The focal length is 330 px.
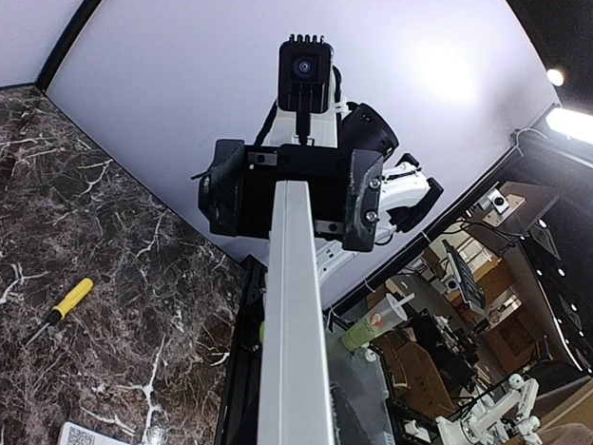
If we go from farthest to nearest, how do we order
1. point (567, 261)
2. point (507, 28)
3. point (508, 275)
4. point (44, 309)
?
point (508, 275) > point (567, 261) > point (507, 28) > point (44, 309)

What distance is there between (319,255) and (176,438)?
0.379m

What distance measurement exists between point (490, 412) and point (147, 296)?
1.034 meters

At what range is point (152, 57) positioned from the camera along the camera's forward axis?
0.626 meters

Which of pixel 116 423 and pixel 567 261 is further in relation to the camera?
pixel 567 261

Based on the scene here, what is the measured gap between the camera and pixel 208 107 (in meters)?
0.677

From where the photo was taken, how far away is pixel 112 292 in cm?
42.0

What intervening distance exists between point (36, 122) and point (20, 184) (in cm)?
20.3

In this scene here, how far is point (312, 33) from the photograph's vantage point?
0.613 m

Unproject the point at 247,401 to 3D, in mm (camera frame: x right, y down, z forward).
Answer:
(-77, 285, 463)

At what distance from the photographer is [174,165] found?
72.8 cm

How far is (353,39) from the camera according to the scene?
0.617 meters

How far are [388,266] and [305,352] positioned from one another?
80.5cm

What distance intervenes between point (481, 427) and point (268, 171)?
1057mm

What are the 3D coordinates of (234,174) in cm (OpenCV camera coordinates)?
(-4.0, -3.1, 20.6)

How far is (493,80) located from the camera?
2.091 ft

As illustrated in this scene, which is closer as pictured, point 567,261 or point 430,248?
point 430,248

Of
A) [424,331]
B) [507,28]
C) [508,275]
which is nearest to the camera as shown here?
[507,28]

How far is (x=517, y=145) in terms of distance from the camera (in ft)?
2.266

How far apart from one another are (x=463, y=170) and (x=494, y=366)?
545.2 centimetres

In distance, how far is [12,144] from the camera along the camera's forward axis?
41.3 cm

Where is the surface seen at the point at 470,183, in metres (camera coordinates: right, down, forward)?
(0.442, -0.100, 0.743)

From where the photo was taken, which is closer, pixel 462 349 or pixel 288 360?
pixel 288 360
